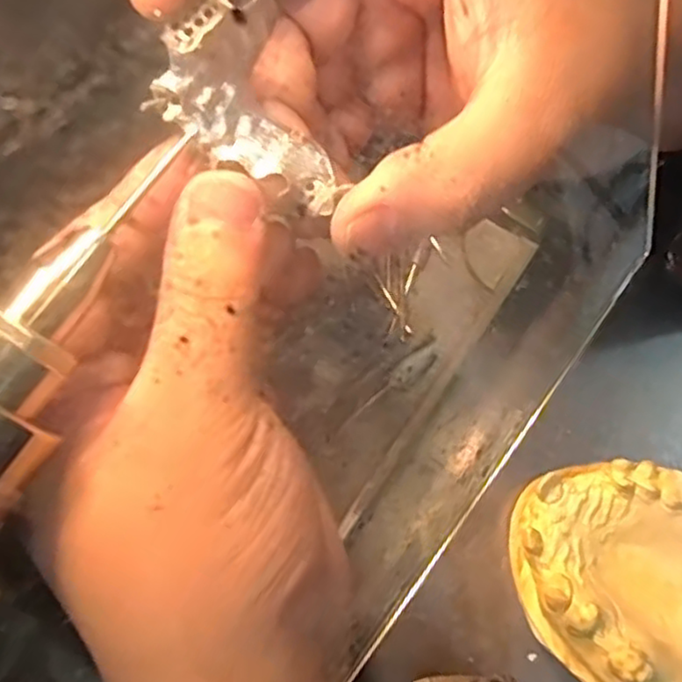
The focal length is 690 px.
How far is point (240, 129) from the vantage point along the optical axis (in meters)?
0.15

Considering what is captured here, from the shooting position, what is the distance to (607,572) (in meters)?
0.21

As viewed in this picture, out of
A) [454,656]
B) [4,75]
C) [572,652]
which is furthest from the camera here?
[454,656]

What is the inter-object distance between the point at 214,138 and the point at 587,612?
163mm

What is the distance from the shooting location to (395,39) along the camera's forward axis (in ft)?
0.58

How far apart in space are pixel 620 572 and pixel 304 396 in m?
0.12

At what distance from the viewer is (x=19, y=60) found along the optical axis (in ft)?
0.60

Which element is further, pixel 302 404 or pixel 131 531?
pixel 302 404

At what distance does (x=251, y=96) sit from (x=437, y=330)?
0.361ft

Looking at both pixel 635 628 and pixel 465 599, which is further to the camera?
pixel 465 599

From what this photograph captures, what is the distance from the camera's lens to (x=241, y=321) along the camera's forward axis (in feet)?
0.49

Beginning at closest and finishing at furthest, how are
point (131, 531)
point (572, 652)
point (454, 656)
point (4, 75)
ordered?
point (131, 531) < point (4, 75) < point (572, 652) < point (454, 656)

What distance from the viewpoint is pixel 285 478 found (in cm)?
15.7

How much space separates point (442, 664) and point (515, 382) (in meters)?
0.10

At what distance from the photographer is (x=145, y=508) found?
0.14 meters

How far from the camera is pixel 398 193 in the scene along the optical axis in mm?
148

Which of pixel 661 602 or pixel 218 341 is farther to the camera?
pixel 661 602

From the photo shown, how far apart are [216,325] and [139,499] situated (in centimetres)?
3.8

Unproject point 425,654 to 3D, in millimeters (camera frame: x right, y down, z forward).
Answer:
(28, 102, 226)

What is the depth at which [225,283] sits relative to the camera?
0.492 feet

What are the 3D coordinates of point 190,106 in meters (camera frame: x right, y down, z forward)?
(-0.032, -0.051, 0.148)

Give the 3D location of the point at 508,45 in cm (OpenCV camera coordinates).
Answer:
(3.7, -6.6, 14.9)
